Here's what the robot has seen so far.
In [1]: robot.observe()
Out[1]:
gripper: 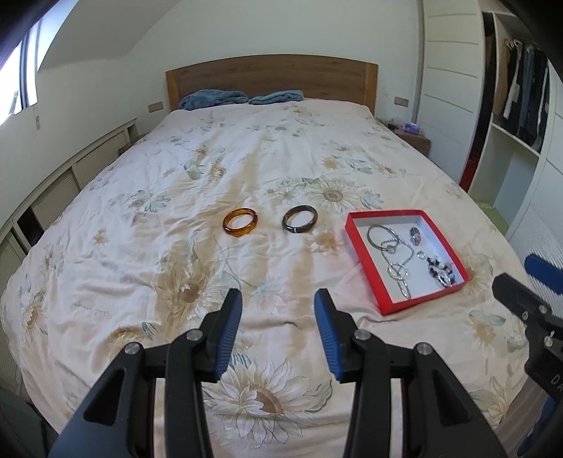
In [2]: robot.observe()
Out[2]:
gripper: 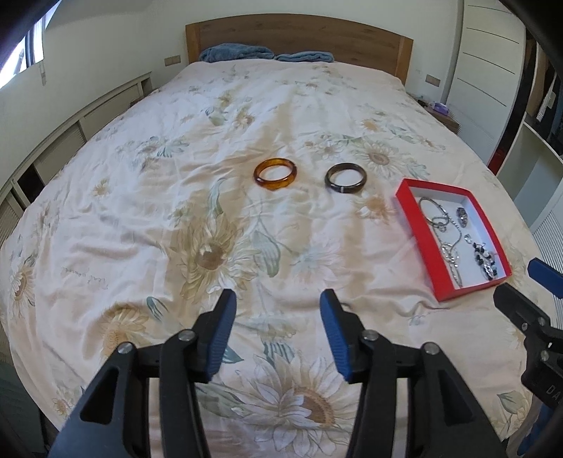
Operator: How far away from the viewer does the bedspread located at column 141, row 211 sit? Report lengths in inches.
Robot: Roughly 11.3 inches
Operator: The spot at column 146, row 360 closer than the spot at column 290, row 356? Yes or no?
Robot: Yes
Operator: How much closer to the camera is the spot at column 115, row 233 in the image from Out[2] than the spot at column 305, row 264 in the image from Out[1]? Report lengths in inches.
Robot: 4.2 inches
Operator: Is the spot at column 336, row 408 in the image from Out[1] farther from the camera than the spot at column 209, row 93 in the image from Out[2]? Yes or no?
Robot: No
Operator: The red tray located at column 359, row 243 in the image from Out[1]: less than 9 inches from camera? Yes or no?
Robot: No
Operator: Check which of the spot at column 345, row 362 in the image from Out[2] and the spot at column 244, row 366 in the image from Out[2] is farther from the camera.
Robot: The spot at column 244, row 366 in the image from Out[2]
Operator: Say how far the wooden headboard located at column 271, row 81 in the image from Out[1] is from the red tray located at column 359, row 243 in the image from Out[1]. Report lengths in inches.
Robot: Roughly 67.8 inches
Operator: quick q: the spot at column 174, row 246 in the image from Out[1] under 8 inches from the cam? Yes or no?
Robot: No
